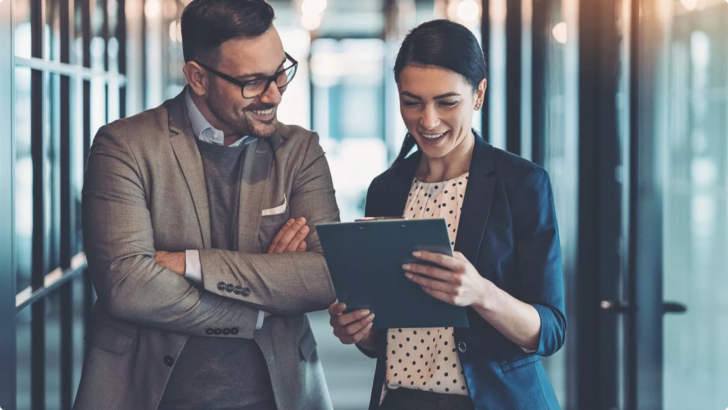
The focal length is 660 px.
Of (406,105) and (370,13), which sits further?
(370,13)

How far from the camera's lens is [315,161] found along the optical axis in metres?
1.80

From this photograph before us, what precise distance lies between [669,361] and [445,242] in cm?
141

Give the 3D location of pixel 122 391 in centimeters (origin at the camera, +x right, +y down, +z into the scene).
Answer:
(-58, 45, 159)

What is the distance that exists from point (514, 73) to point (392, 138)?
210 inches

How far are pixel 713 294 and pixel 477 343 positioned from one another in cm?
94

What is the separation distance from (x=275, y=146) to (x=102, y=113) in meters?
2.07

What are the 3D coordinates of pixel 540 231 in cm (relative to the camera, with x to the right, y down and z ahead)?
(38, 6, 144)

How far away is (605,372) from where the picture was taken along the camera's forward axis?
2.70m

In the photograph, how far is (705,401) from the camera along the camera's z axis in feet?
6.66

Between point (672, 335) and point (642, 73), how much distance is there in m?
0.91

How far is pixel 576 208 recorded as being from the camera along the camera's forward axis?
282 centimetres

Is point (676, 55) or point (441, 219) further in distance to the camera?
point (676, 55)

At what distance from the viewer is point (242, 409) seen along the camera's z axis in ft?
5.30

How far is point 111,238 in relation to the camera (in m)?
1.57

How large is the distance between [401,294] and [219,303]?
48cm

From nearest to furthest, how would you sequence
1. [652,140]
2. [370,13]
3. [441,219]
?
[441,219] → [652,140] → [370,13]

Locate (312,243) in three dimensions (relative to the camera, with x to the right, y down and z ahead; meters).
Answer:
(-0.13, 0.10, 1.73)

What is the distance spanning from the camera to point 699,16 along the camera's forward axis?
209 centimetres

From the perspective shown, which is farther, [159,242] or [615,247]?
[615,247]

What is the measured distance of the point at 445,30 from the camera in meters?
1.53

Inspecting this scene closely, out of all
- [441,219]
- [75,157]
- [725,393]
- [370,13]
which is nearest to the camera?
[441,219]

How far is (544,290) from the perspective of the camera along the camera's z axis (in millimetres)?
1444
